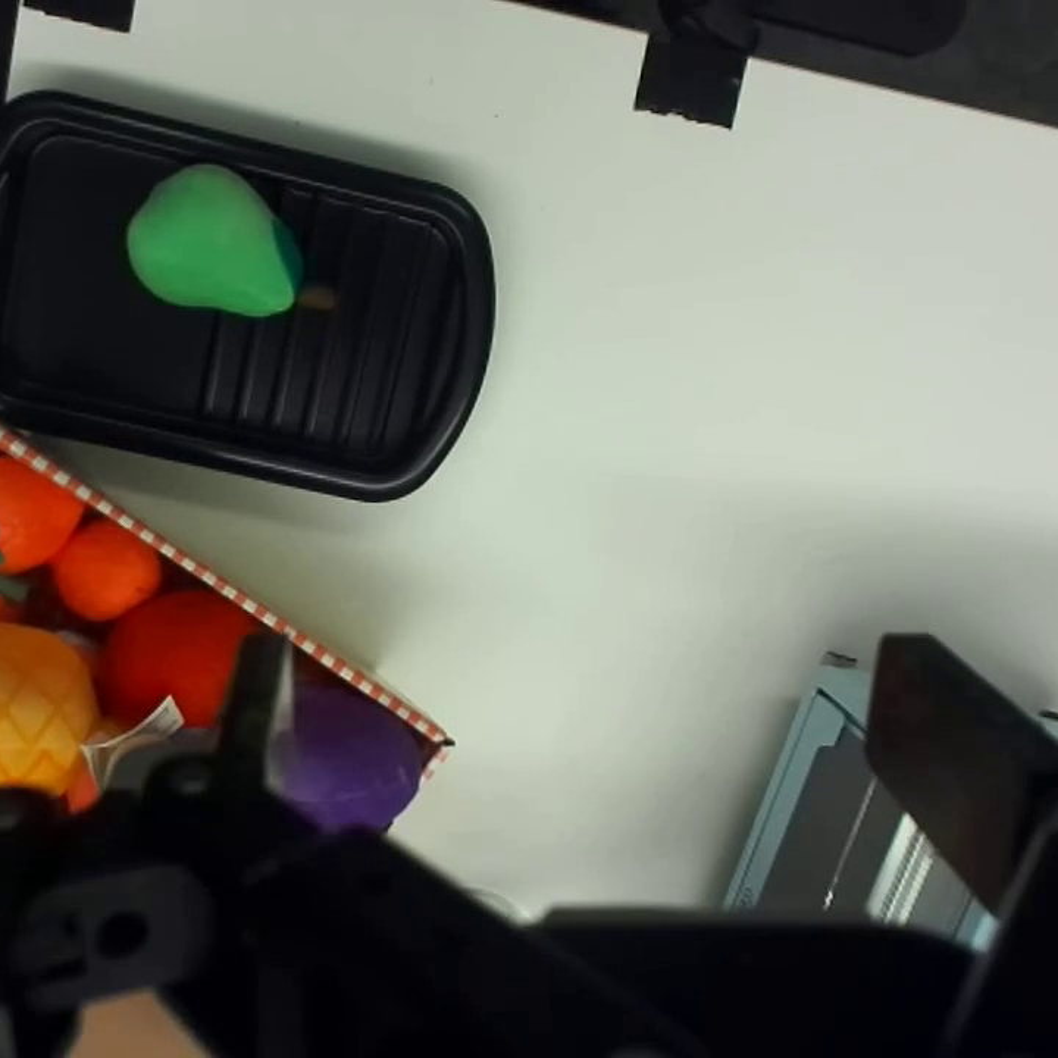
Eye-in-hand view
Planning a pinch grasp on the green toy seen at (210, 243): how wide is it, in centimetres?
Answer:
7.7 cm
Depth to the green toy seen at (210, 243), please. Measure in centimetres.
Answer:
47.3 cm
distance from the black tray seen at (394, 419) to the green toy seen at (210, 243), in centimetres?
Answer:
12.6 cm
Tell me how far into the scene the black tray seen at (394, 419) sits, measured from the camera. Measure in centimetres.
Answer:
53.6 cm
